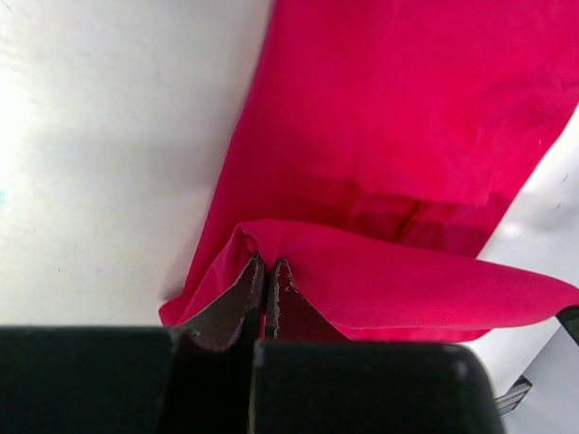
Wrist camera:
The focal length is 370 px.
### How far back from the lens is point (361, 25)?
0.165 meters

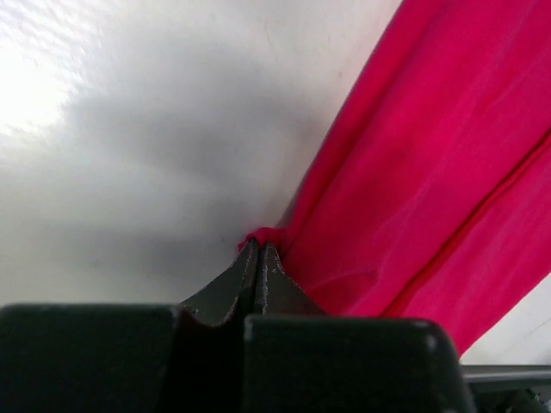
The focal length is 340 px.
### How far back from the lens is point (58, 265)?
0.122 meters

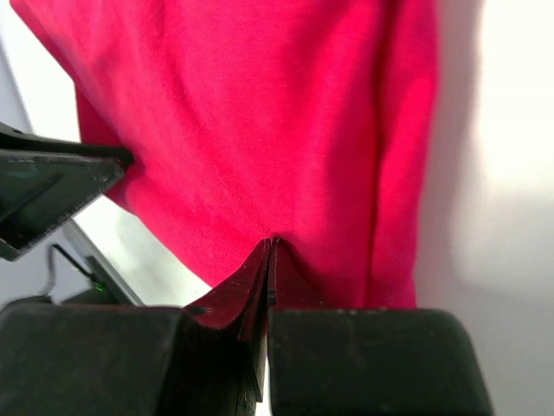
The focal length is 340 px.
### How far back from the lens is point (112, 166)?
0.218 meters

